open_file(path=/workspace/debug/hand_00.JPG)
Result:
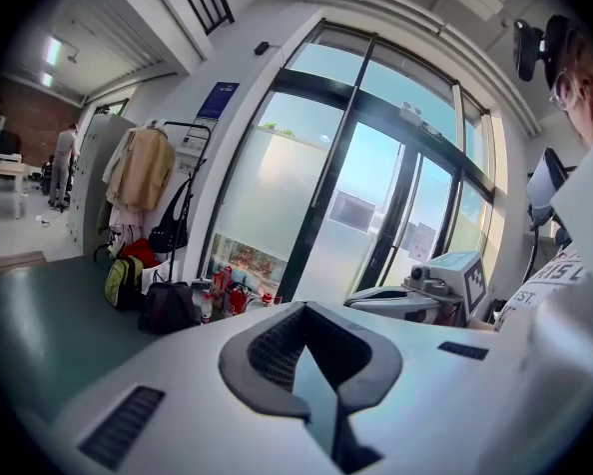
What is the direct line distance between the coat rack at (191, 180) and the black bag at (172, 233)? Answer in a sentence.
As the crow flies, the coat rack at (191, 180) to the black bag at (172, 233) is 0.43 m.
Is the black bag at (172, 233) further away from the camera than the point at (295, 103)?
no
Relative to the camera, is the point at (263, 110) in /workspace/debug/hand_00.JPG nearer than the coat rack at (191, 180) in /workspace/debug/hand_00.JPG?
no
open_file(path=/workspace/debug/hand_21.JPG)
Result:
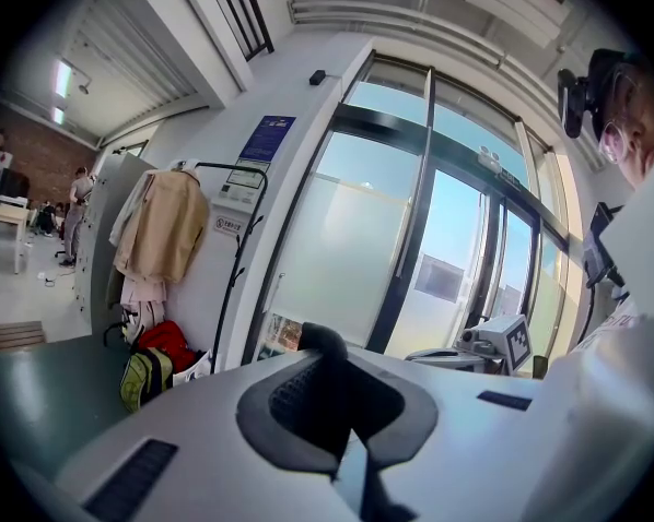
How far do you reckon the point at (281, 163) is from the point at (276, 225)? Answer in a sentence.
The real-world distance between the point at (281, 163) and the point at (276, 225) is approximately 0.44 m.
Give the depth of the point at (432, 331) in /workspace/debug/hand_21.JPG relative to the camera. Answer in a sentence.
The depth of the point at (432, 331) in /workspace/debug/hand_21.JPG is 1.18 m.
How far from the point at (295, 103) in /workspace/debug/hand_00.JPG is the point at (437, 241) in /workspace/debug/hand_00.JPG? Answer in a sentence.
The segment joining the point at (437, 241) in /workspace/debug/hand_00.JPG and the point at (295, 103) in /workspace/debug/hand_00.JPG has a length of 2.38 m.
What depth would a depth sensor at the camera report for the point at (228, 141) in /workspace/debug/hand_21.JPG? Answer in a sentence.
From the lens, the point at (228, 141) in /workspace/debug/hand_21.JPG is about 1.11 m away.
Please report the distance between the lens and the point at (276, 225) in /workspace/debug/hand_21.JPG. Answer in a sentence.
The z-distance from the camera to the point at (276, 225) in /workspace/debug/hand_21.JPG is 1.16 m.
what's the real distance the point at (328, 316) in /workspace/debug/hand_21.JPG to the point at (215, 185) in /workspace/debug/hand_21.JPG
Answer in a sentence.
The actual distance between the point at (328, 316) in /workspace/debug/hand_21.JPG and the point at (215, 185) in /workspace/debug/hand_21.JPG is close to 1.36 m.
